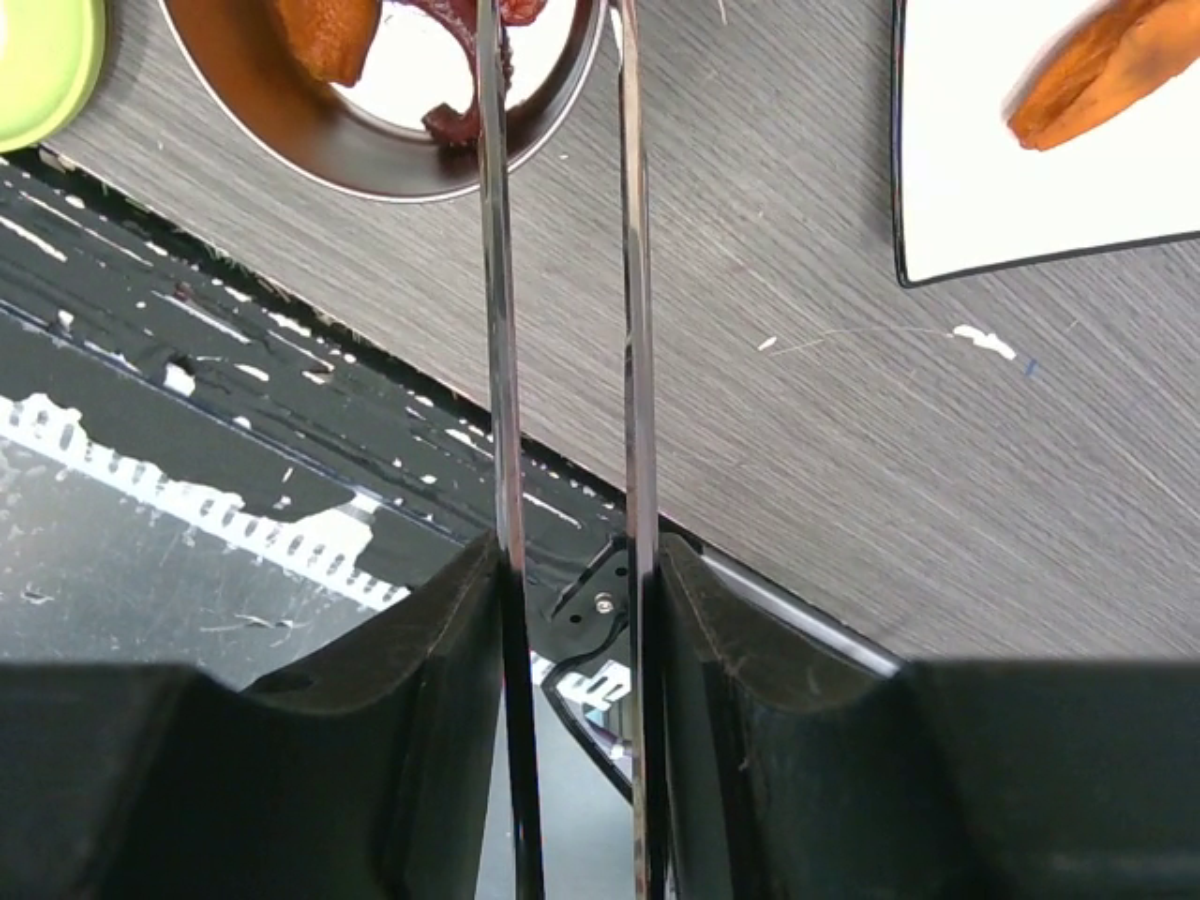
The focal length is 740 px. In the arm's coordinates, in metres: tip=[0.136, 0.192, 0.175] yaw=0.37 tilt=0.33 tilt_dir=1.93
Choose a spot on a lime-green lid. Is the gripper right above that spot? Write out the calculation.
Lime-green lid: at (51, 38)
Spot straight below the gripper: (583, 287)
Gap right in the image ≈ -0.170 m
Gap up in the image ≈ 0.088 m
Image right, in the arm's axes = (cos(yaw), sin(yaw)) = (cos(0.37), sin(0.37)) = (0.932, 0.362)
Image up, in the arm's axes = (-sin(yaw), cos(yaw)) = (-0.362, 0.932)
Move = gap right * image right + gap up * image up = -0.170 * (0.932, 0.362) + 0.088 * (-0.362, 0.932) = (-0.190, 0.020) m
Target = tip + move = (0.136, 0.192) + (-0.190, 0.020) = (-0.054, 0.212) m
Distance to move = sqrt((-0.190)^2 + 0.020^2) = 0.191 m
Lined up (within 0.02 m)? 0.191 >= 0.02, so no
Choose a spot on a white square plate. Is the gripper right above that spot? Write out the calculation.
White square plate: at (981, 201)
Spot straight below the gripper: (583, 287)
Gap right in the image ≈ 0.140 m
Gap up in the image ≈ 0.037 m
Image right, in the arm's axes = (cos(yaw), sin(yaw)) = (cos(0.37), sin(0.37)) = (0.932, 0.362)
Image up, in the arm's axes = (-sin(yaw), cos(yaw)) = (-0.362, 0.932)
Move = gap right * image right + gap up * image up = 0.140 * (0.932, 0.362) + 0.037 * (-0.362, 0.932) = (0.117, 0.085) m
Target = tip + move = (0.136, 0.192) + (0.117, 0.085) = (0.253, 0.277) m
Distance to move = sqrt(0.117^2 + 0.085^2) = 0.145 m
Lined up (within 0.02 m)? 0.145 >= 0.02, so no
